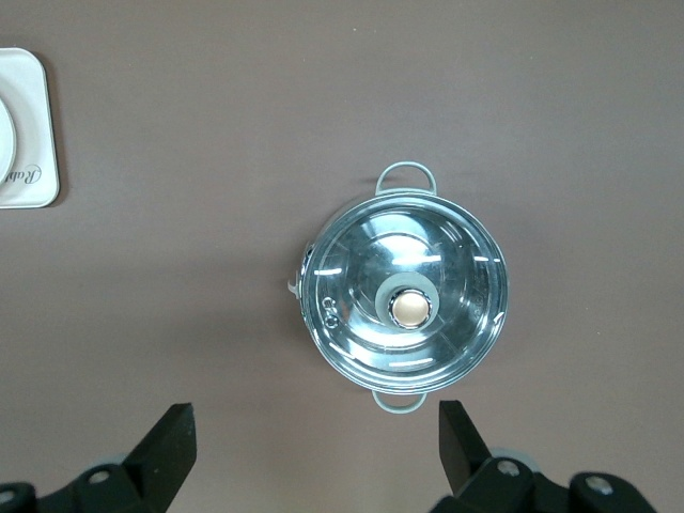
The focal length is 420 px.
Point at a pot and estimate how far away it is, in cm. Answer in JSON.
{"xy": [400, 289], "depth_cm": 44.3}
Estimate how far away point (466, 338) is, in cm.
52.1
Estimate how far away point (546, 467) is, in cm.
65.0
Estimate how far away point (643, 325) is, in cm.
61.6
